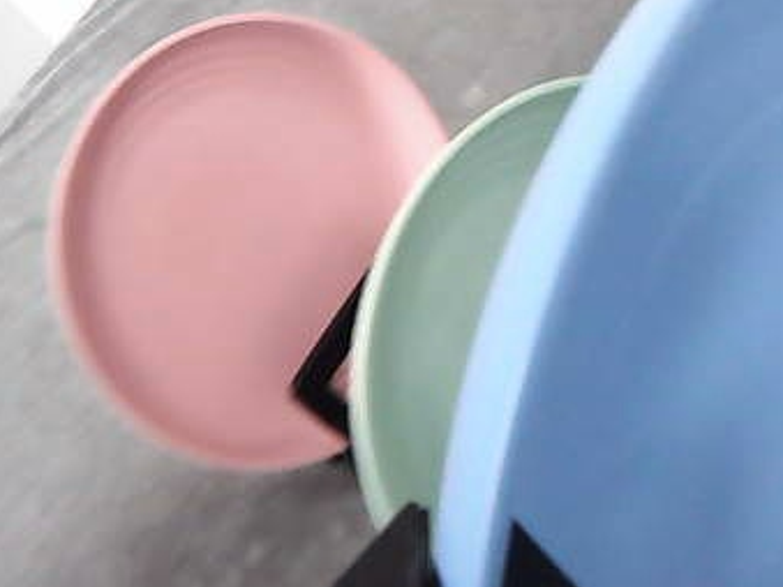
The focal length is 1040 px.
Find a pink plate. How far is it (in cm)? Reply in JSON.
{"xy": [232, 186], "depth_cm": 46.1}
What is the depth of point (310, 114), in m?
0.47
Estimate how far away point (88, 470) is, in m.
0.58
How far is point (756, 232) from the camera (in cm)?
15.5
